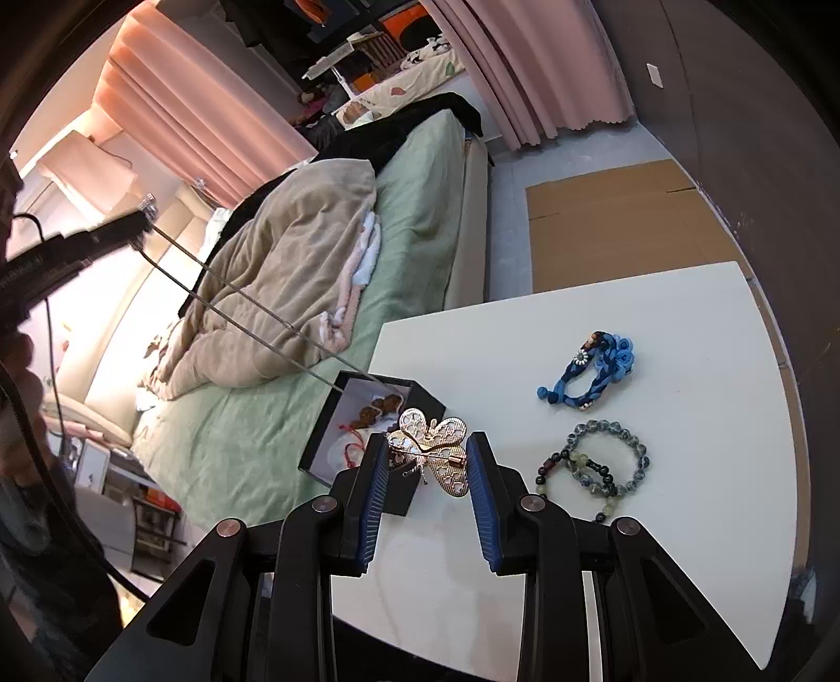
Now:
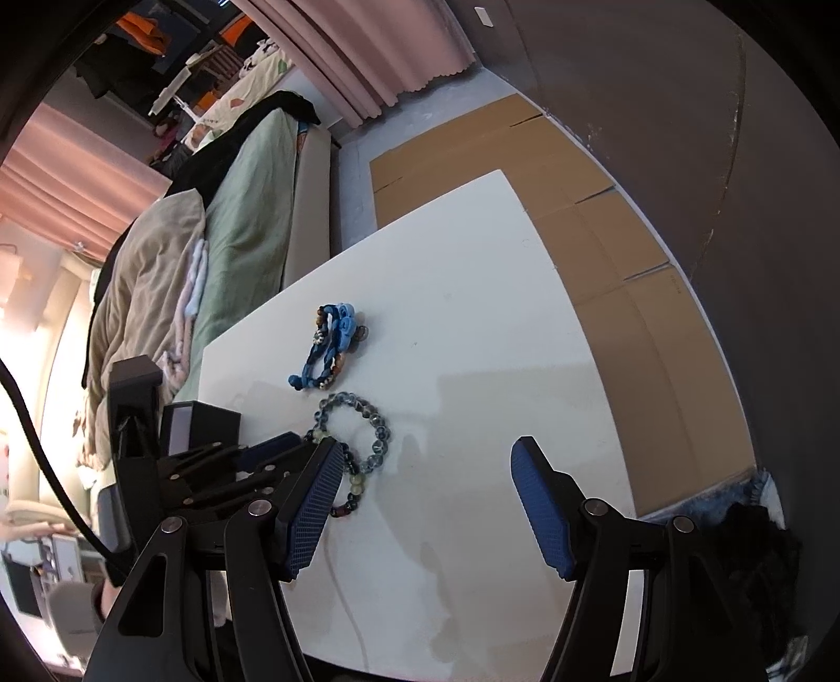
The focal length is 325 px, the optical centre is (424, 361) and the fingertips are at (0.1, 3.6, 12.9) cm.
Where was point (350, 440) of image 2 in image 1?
[609, 465]
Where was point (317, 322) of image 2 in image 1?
[587, 345]
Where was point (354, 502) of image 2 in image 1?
[600, 523]
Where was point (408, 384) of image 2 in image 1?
[671, 426]
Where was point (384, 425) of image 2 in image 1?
[647, 457]
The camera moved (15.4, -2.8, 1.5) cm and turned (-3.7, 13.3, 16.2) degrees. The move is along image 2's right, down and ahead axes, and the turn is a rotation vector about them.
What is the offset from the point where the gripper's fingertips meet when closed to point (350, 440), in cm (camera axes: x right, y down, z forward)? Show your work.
In image 1: (609, 465)
Lens distortion: too large to triangulate
Depth by eye ≈ 22.5 cm
Right of the camera ≈ -5.3 cm
Down from the camera ≈ 5.8 cm
Offset = (right, down, depth) − fingertips = (-5.3, 5.8, 22.5) − (0.1, 3.6, 12.9) = (-5.4, 2.2, 9.6) cm
Between the fingers? no
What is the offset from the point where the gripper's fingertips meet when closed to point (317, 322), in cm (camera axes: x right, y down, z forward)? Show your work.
In image 1: (587, 345)
Lens distortion: too large to triangulate
Depth by eye ≈ 25.5 cm
Right of the camera ≈ -8.7 cm
Down from the camera ≈ -3.1 cm
Offset = (right, down, depth) − fingertips = (-8.7, -3.1, 25.5) − (0.1, 3.6, 12.9) = (-8.8, -6.7, 12.6) cm
Between the fingers? no
